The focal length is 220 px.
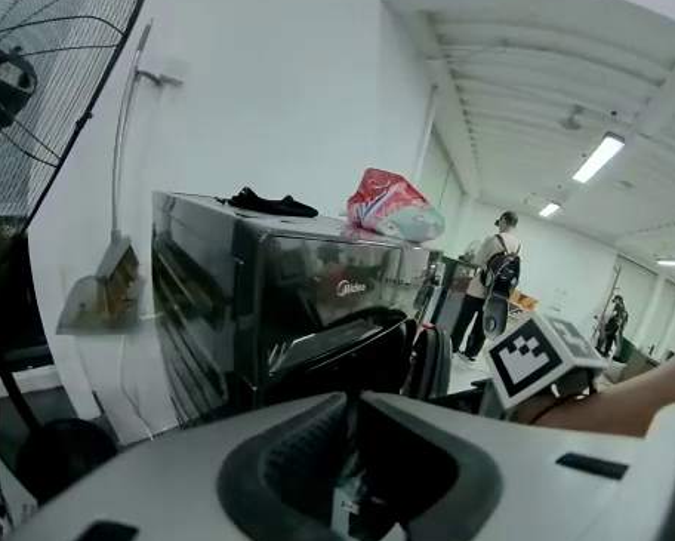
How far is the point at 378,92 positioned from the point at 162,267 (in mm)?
1489

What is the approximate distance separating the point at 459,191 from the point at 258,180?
433.6cm

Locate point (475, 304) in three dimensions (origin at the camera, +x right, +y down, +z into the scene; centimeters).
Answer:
(156.2, 37.0, 223.8)

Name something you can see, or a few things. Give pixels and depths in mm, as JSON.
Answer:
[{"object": "machine", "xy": [250, 309], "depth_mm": 160}]

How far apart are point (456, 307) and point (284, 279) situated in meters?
2.758

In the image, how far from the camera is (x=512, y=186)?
136.24 inches

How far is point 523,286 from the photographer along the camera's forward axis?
3816mm

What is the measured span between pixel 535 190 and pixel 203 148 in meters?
4.928

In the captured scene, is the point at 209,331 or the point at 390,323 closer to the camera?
the point at 209,331

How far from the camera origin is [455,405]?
0.197 metres

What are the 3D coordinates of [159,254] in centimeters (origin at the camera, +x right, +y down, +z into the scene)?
(-34.0, -3.6, 37.0)

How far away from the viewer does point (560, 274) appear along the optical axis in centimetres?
336.4

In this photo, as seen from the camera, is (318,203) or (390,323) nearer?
(390,323)

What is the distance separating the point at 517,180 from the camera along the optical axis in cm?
317.6

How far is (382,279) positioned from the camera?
0.279m

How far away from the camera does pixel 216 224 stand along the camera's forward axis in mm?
187

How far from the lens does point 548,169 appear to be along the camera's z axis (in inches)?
92.25

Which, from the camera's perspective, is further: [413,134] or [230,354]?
[413,134]
